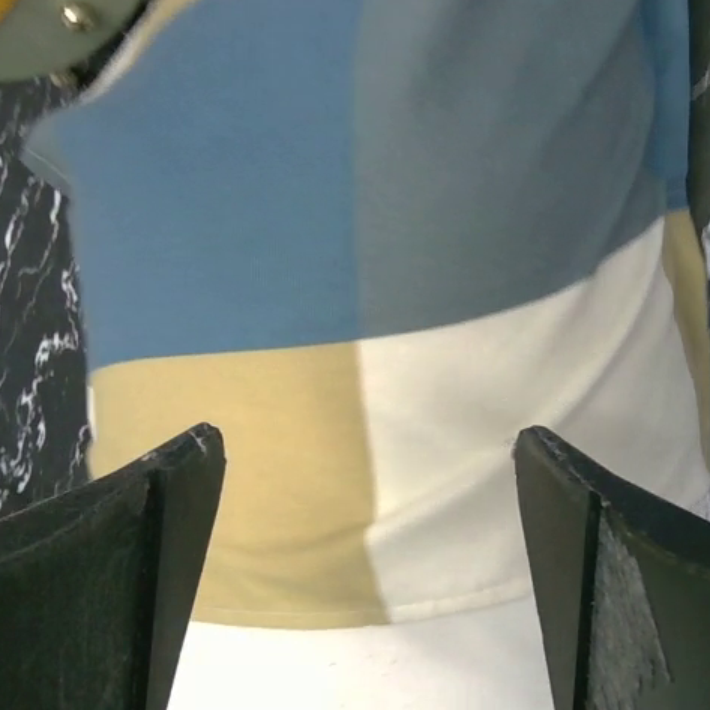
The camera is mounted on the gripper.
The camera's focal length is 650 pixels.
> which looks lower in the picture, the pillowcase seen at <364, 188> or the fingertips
The fingertips are lower in the picture.
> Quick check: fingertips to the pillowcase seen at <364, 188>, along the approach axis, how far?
Around 10.2cm forward.
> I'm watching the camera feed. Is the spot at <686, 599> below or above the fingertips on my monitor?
The spot at <686, 599> appears below the fingertips in the photo.
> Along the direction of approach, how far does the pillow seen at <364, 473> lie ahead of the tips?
2.7cm or so.
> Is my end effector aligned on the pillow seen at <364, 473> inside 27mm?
No.
